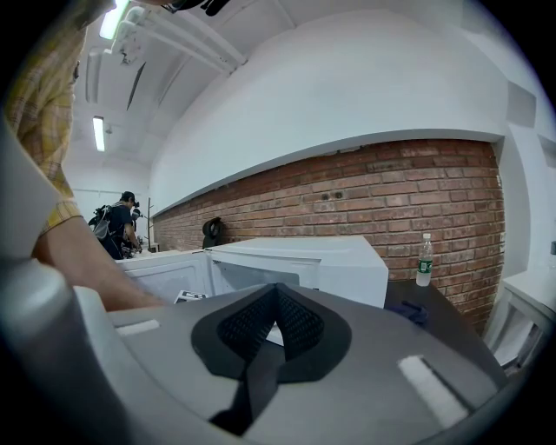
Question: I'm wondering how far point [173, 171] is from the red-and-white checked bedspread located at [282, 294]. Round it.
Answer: No red-and-white checked bedspread in view, so I can't say.

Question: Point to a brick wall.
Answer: [365, 192]

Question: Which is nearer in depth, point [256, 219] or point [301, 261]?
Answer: Point [301, 261].

